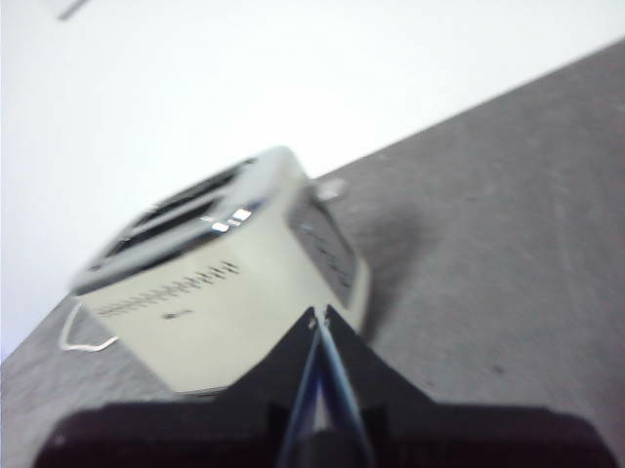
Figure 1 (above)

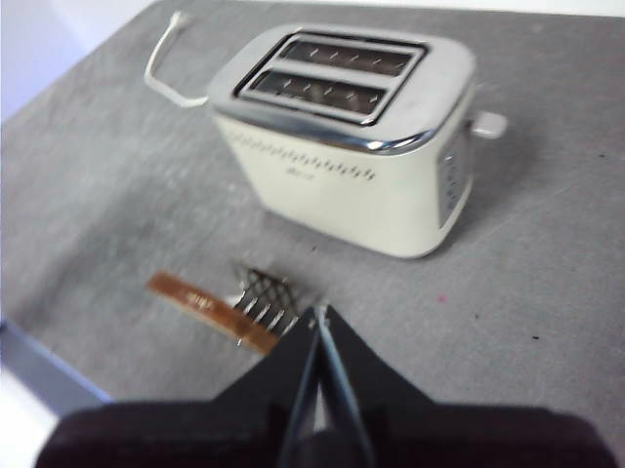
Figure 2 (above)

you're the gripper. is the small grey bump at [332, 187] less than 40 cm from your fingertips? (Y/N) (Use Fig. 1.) Y.
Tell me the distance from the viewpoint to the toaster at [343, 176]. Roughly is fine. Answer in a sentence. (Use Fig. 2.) The range from the camera to the toaster at [343, 176] is 39 cm.
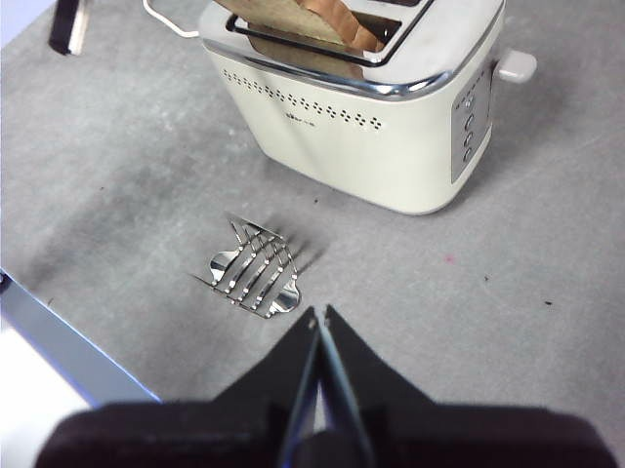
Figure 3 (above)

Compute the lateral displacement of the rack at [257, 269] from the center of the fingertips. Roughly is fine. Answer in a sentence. The off-center distance of the rack at [257, 269] from the gripper centerline is 7 cm to the left.
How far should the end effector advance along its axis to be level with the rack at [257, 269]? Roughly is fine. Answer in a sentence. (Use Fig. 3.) The axial distance from the jaws to the rack at [257, 269] is 32 cm.
